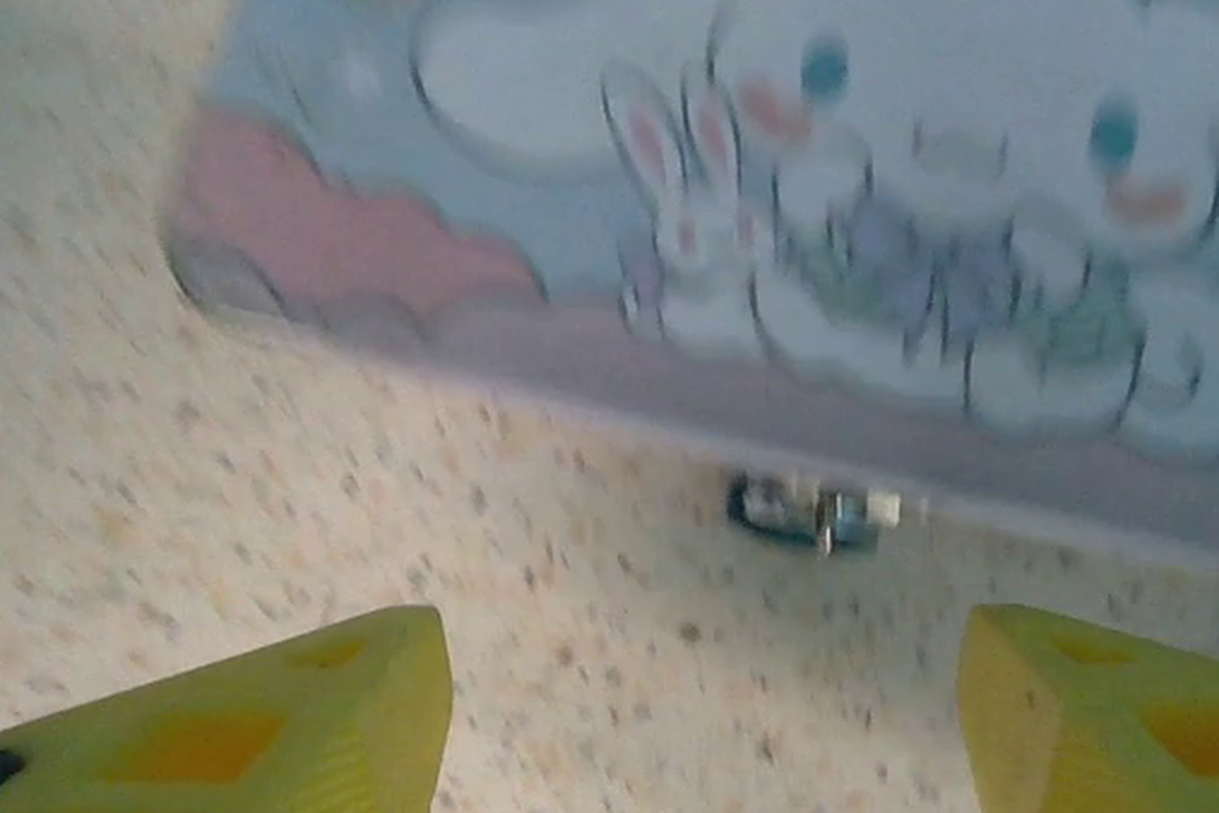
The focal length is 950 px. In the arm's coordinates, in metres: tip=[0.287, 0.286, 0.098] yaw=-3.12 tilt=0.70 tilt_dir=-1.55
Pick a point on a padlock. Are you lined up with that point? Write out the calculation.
Padlock: pixel (818, 513)
Spot straight below the gripper: (702, 602)
Gap right in the picture ≈ 0.021 m
Gap up in the picture ≈ 0.017 m
Picture right, in the arm's axes = (cos(yaw), sin(yaw)) = (cos(-3.12), sin(-3.12)) = (-1.000, -0.022)
Picture up, in the arm's axes = (-sin(yaw), cos(yaw)) = (0.022, -1.000)
Move = gap right · picture right + gap up · picture up = 0.021 · (-1.000, -0.022) + 0.017 · (0.022, -1.000) = (-0.021, -0.017) m
Target = tip + move = (0.287, 0.286) + (-0.021, -0.017) = (0.266, 0.269) m
Distance to move = √((-0.021)² + (-0.017)²) = 0.027 m
Lined up (within 0.02 m)? 0.027 ≥ 0.02, so no
